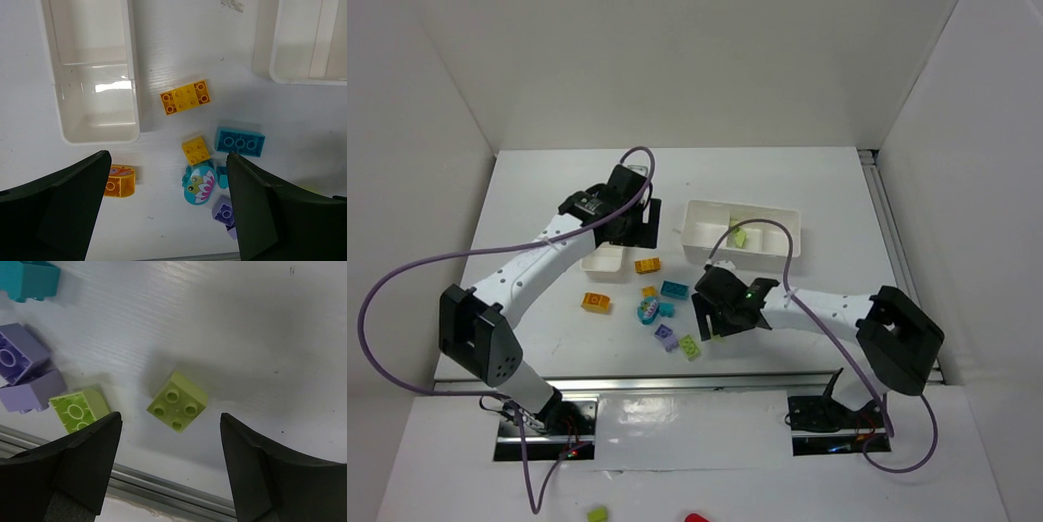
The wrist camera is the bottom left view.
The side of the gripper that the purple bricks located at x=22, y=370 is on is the left.
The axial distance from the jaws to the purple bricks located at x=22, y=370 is 2.9 centimetres.
